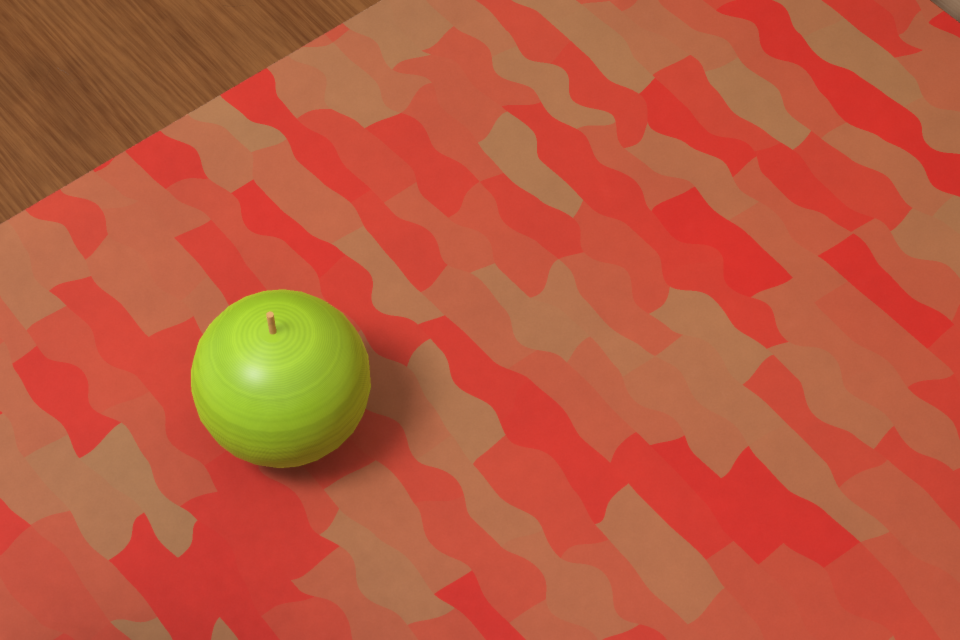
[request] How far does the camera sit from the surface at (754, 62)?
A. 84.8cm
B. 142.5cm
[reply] A
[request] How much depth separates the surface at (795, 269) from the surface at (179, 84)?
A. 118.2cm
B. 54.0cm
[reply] A
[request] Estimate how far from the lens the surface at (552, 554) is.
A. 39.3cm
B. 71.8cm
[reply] B
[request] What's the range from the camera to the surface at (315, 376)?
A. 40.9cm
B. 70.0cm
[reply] B
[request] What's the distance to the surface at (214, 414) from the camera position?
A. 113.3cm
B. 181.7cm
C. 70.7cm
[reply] C
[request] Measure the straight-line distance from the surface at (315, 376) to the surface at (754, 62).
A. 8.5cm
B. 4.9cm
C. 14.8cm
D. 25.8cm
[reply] D
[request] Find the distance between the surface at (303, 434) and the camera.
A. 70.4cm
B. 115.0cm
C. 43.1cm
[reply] A
